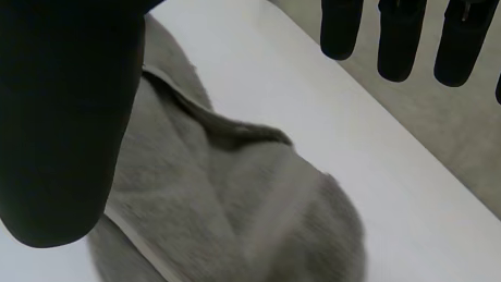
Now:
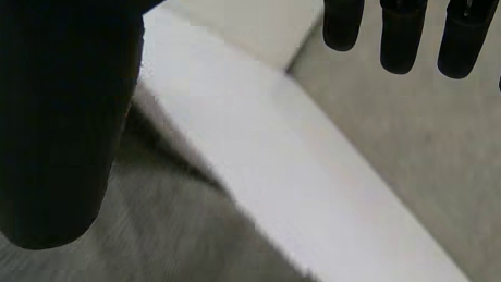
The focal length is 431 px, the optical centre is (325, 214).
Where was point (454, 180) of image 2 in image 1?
[427, 81]
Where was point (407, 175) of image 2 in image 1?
[387, 83]
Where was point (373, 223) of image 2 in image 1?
[358, 126]
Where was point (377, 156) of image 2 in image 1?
[359, 68]
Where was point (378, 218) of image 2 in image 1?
[363, 122]
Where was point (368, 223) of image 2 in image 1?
[354, 126]
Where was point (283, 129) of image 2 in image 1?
[272, 53]
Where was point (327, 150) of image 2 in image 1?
[313, 68]
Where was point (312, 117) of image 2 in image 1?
[296, 38]
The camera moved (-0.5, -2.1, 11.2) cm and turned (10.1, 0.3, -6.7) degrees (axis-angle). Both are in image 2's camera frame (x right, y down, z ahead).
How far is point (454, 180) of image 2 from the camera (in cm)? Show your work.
Match in image 1: (427, 81)
Lens distortion: small
Corrected for the turn = (427, 81) rotated by (-10.1, -0.3, 6.7) degrees = (431, 173)
Disparity in x = 431 - 454 = -23 px
Pixels from centre = 431 - 325 = 106 px
Depth = (focal length · move right - pixels from centre · move ahead) / disparity = (431 · (-0.5) - 106 · 11.2) / (-23) = (-215.5 - 1187.2) / (-23) = -1402.7 / (-23) = 61.0 cm
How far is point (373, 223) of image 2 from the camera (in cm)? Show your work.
Match in image 1: (358, 126)
Lens distortion: small
Corrected for the turn = (358, 126) rotated by (-10.1, -0.3, 6.7) degrees = (361, 207)
Disparity in y = 207 - 223 = -16 px
Pixels from centre = 207 - 214 = -7 px
Depth = (focal length · move down - pixels from centre · move ahead) / disparity = (431 · (-2.1) - (-7) · 11.2) / (-16) = (-905.1 - (-78.4)) / (-16) = -826.7 / (-16) = 51.7 cm
